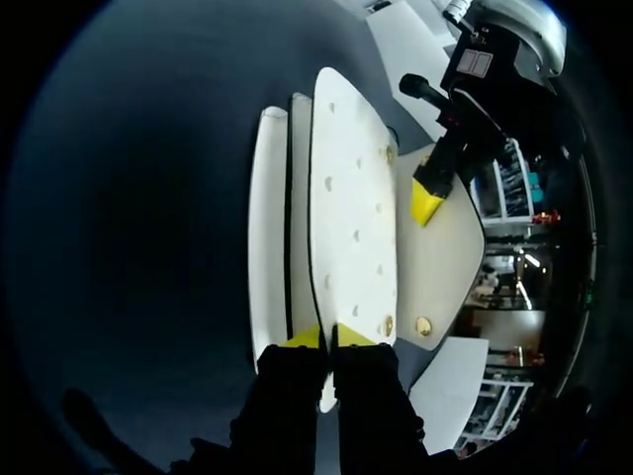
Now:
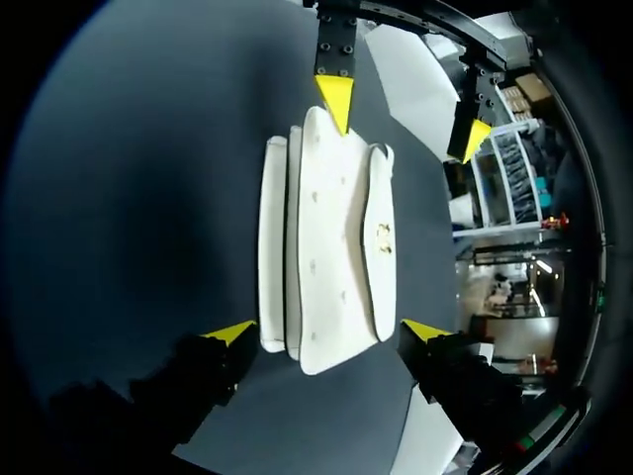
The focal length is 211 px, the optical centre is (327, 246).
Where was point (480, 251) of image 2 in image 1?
hidden
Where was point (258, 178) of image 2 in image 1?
[249, 156]
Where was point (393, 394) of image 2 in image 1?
hidden
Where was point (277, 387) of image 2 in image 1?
hidden
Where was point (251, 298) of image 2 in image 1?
[242, 307]
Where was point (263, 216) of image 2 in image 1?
[255, 203]
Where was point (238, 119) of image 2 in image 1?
[228, 85]
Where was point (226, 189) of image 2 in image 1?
[209, 169]
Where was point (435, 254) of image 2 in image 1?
hidden
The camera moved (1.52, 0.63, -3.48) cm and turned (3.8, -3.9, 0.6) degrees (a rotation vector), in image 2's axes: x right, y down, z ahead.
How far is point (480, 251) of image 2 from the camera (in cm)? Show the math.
Same point in image 1: hidden, so can't triangulate
Estimated depth ~ 201.6 cm
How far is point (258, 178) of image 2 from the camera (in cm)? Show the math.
Same point in image 1: (249, 156)
Lens distortion: too large to triangulate
Estimated depth ~ 17.3 cm
